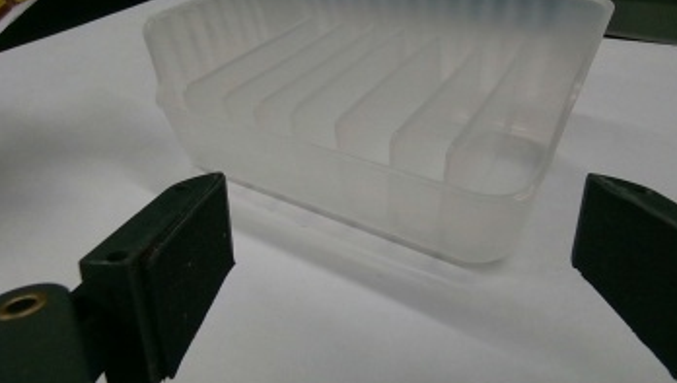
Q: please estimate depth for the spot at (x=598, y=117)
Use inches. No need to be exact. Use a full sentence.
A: In camera coordinates, the spot at (x=598, y=117) has a depth of 11 in.
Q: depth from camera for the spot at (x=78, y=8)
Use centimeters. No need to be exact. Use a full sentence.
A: Looking through the camera, the spot at (x=78, y=8) is about 106 cm away.
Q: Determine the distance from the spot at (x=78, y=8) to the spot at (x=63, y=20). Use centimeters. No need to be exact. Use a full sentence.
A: The estimated distance from the spot at (x=63, y=20) to the spot at (x=78, y=8) is 5 cm.
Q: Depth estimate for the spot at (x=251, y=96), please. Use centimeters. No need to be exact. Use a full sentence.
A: The spot at (x=251, y=96) sits 24 cm from the camera.
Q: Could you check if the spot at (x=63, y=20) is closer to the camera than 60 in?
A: yes
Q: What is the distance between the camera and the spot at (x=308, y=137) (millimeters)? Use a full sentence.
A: The spot at (x=308, y=137) appears at a camera distance of 216 mm.
